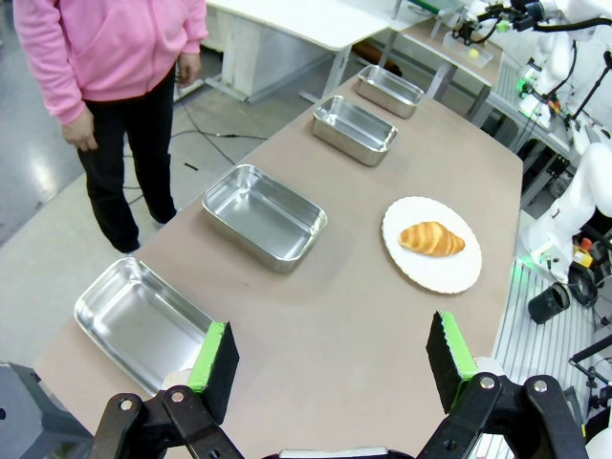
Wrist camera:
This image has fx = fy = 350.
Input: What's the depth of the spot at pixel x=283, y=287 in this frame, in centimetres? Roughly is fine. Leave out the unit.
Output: 54
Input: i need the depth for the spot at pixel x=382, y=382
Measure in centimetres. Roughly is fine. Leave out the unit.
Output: 48
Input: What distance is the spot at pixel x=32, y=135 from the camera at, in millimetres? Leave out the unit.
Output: 1630
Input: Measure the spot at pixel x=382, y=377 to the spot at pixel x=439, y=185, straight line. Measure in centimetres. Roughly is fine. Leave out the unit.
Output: 48
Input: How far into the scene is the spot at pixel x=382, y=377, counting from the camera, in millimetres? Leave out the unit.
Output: 483
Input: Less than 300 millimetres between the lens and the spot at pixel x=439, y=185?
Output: No.
